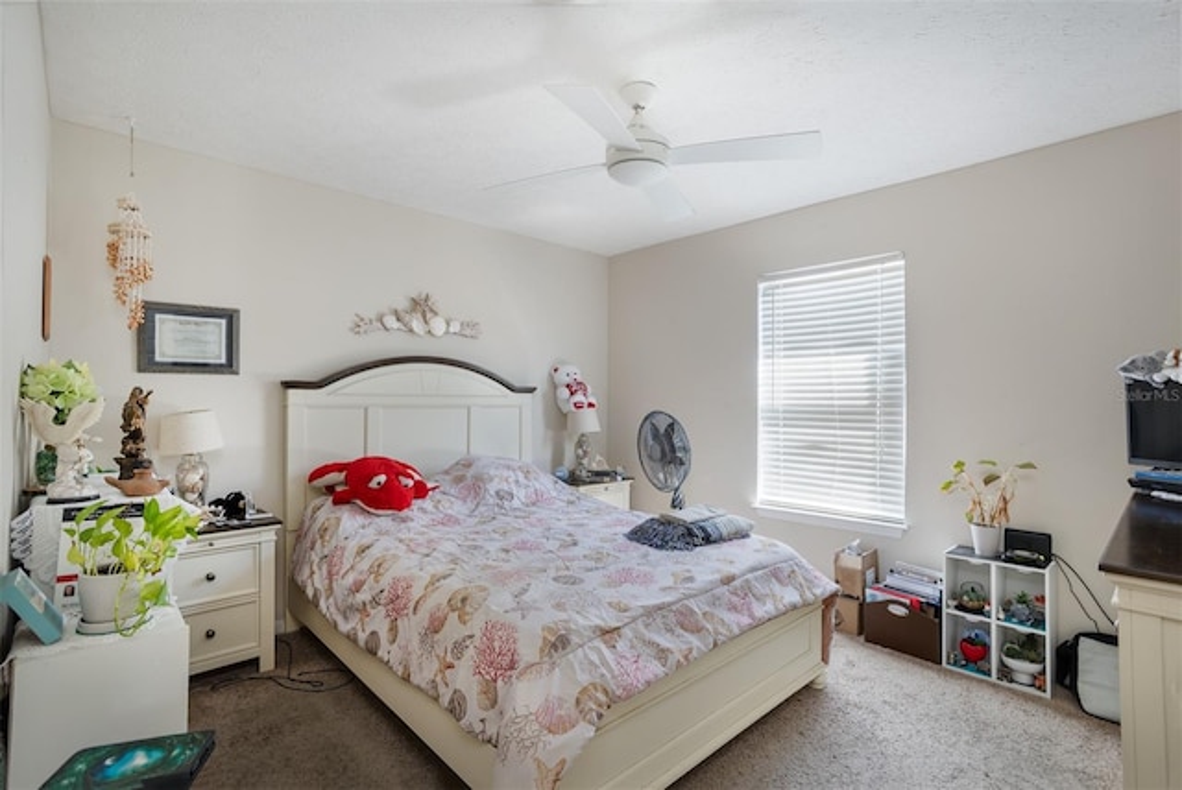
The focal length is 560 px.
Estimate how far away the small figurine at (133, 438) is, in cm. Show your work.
Endpoints: (134, 386), (132, 478)
True span ~ 35.9 cm
Span in pixels = sqrt((134 - 132)**2 + (478 - 386)**2) = 92 px
Distance = focal length * true span / span in pixels = 560 * 35.9 / 92 = 218.5 cm
